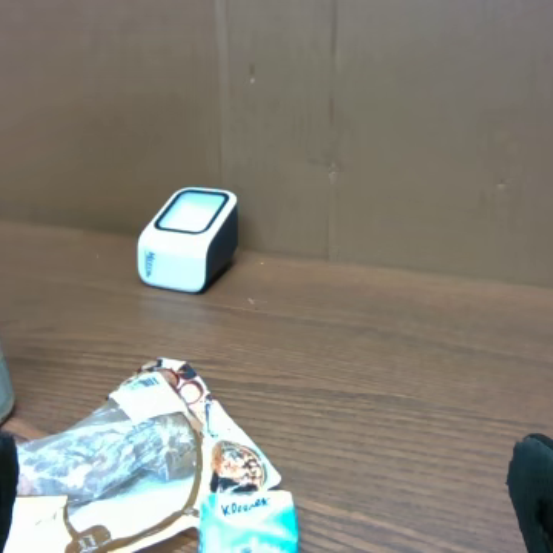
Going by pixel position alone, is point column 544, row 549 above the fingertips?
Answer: No.
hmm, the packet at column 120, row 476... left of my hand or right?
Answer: That's left.
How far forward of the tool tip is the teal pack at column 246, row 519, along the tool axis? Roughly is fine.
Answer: Something like 116 mm.
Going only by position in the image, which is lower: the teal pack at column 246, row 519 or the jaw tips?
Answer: In the image, the teal pack at column 246, row 519 appears lower than the jaw tips.
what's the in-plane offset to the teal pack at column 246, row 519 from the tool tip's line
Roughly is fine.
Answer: That's 16 mm left and 159 mm down.
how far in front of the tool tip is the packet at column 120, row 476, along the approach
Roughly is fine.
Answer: Approx. 152 mm.
